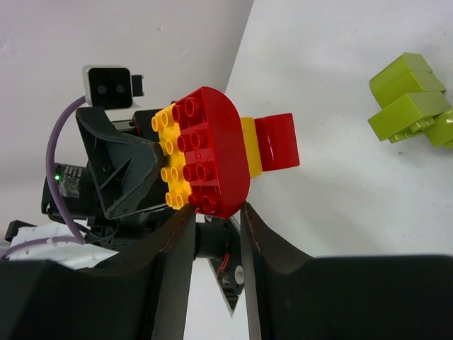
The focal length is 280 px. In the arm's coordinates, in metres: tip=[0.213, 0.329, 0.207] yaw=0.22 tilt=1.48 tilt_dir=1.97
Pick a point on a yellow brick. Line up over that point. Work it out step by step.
Yellow brick: pixel (164, 125)
Going straight down, the gripper lands at: (423, 244)
Gap right in the picture ≈ -0.007 m
Gap up in the picture ≈ 0.049 m
Picture right, in the arm's axes = (cos(yaw), sin(yaw)) = (cos(0.22), sin(0.22)) = (0.976, 0.218)
Picture up, in the arm's axes = (-sin(yaw), cos(yaw)) = (-0.218, 0.976)
Move = gap right × picture right + gap up × picture up = -0.007 × (0.976, 0.218) + 0.049 × (-0.218, 0.976) = (-0.018, 0.046) m
Goal = tip + move = (0.213, 0.329) + (-0.018, 0.046) = (0.195, 0.375) m
Distance to move = √((-0.018)² + 0.046²) = 0.049 m
Lined up already (within 0.02 m)? 0.049 ≥ 0.02, so no
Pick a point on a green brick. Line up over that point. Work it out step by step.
Green brick: pixel (409, 115)
Going straight down, the gripper lands at: (423, 244)
Gap right in the picture ≈ 0.056 m (measured in the arm's xy plane; from this camera angle, the point appears left of the landing spot)
Gap up in the picture ≈ 0.065 m
Picture right, in the arm's axes = (cos(yaw), sin(yaw)) = (cos(0.22), sin(0.22)) = (0.976, 0.218)
Picture up, in the arm's axes = (-sin(yaw), cos(yaw)) = (-0.218, 0.976)
Move = gap right × picture right + gap up × picture up = 0.056 × (0.976, 0.218) + 0.065 × (-0.218, 0.976) = (0.040, 0.076) m
Goal = tip + move = (0.213, 0.329) + (0.040, 0.076) = (0.253, 0.405) m
Distance to move = √(0.040² + 0.076²) = 0.086 m
Lined up already (within 0.02 m)? 0.086 ≥ 0.02, so no
